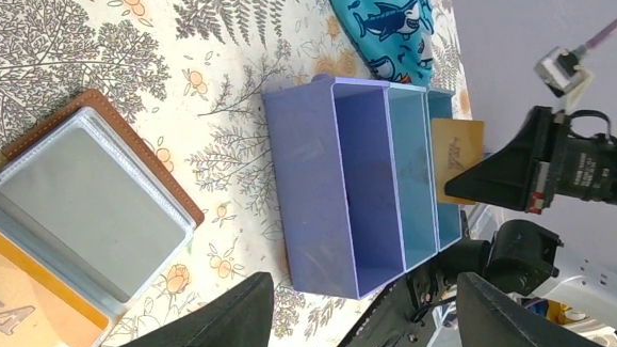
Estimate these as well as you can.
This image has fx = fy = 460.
(1) After a horizontal flip of the picture, which one should I tell a viewer is the rightmost, the gold card located at <456, 133> or the orange-gold credit card located at <7, 322>?
Solution: the orange-gold credit card
(2) For an observer way out past the orange-gold credit card located at <7, 322> and the gold card located at <456, 133>, facing the camera, which would be the foreground object, the gold card located at <456, 133> or the orange-gold credit card located at <7, 322>?
Solution: the gold card
(3) Would pulling the orange-gold credit card located at <7, 322> toward the gold card located at <456, 133> mean dragging it to the left in the image?
Solution: no
(4) If the gold card located at <456, 133> were picked up and set down right beside the orange-gold credit card located at <7, 322>, would it have moved mostly away from the camera or toward the camera?
Solution: toward the camera
(5) Which direction of camera yaw, left or right, would take the brown card holder located at <93, 100> farther from the middle of the image?
Solution: right
